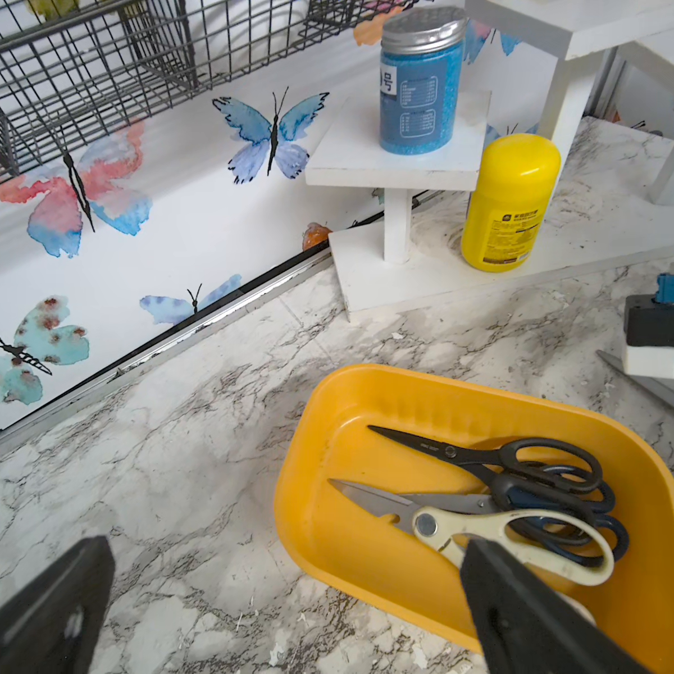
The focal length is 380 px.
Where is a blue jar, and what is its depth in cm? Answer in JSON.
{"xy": [423, 33], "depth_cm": 27.9}
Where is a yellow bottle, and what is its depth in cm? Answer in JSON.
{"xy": [521, 158], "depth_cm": 35.6}
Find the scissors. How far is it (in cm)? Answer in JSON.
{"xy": [431, 523], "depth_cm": 29.5}
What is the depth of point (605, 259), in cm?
41.5
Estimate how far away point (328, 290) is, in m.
0.484
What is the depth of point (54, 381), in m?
0.461
